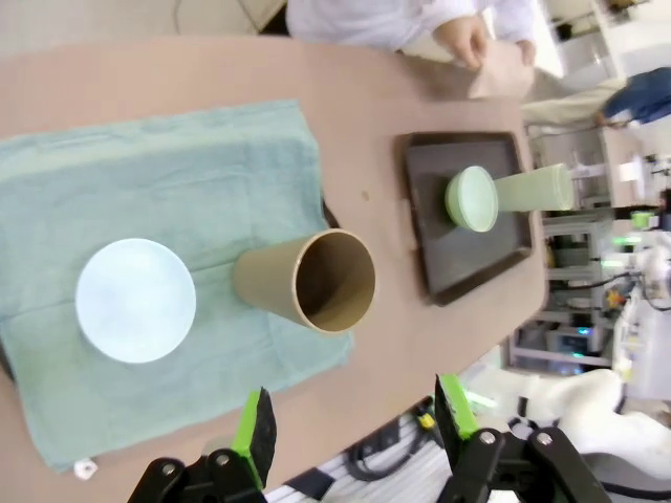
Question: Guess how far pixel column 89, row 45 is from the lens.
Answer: 308 millimetres

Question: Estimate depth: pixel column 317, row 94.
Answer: 520 millimetres

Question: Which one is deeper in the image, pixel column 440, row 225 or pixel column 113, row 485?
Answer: Pixel column 440, row 225

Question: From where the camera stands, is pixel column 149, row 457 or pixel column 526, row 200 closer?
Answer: Pixel column 149, row 457

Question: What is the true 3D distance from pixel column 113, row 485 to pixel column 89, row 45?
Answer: 497 millimetres

